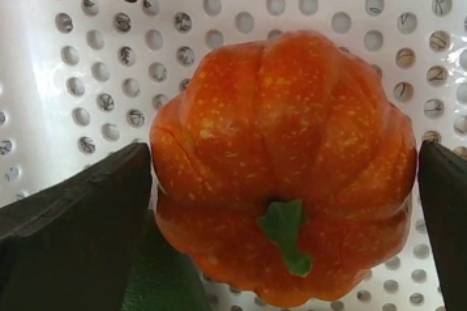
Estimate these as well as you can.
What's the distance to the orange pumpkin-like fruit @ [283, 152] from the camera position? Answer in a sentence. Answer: Looking through the camera, the orange pumpkin-like fruit @ [283, 152] is about 120mm away.
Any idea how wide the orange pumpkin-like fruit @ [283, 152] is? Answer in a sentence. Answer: The true width of the orange pumpkin-like fruit @ [283, 152] is 67mm.
